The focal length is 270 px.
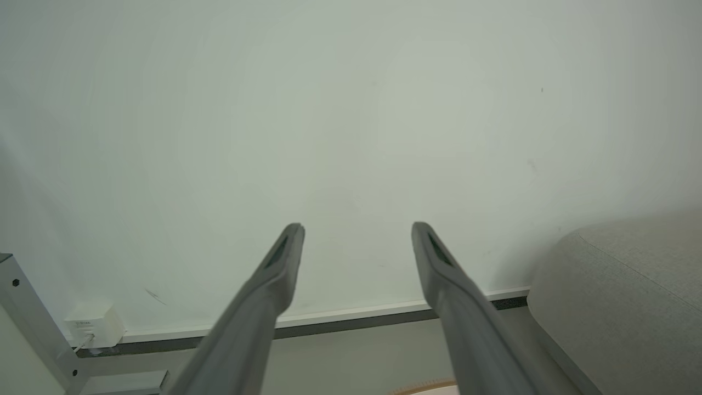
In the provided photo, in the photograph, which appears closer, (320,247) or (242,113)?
(242,113)

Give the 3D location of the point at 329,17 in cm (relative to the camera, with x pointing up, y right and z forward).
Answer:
(32.6, -3.8, 44.5)

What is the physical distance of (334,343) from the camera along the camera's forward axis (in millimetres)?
687

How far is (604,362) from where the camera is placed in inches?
17.52

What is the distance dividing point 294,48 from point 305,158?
0.193 m

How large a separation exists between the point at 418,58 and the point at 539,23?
0.250m

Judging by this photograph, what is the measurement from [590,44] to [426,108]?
36.8 cm

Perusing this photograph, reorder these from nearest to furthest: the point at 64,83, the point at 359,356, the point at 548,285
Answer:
1. the point at 64,83
2. the point at 548,285
3. the point at 359,356

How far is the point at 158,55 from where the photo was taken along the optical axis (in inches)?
16.94

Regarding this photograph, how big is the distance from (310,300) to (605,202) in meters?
0.812

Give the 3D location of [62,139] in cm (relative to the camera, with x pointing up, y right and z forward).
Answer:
(12.8, -52.5, 45.5)

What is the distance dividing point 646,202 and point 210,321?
120.2cm

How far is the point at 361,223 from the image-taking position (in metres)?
0.608

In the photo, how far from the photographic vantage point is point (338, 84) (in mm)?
489

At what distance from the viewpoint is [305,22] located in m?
0.443

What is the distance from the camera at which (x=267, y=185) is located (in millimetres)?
543

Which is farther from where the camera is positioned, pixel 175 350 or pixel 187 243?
pixel 175 350

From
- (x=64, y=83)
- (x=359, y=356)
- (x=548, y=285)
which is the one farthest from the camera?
(x=359, y=356)

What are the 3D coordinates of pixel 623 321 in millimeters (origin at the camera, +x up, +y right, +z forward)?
(-183, 446, 416)

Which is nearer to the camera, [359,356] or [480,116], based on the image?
[480,116]

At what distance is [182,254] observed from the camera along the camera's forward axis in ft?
1.885

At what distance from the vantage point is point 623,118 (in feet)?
1.940

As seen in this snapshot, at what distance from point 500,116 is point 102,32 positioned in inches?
29.00
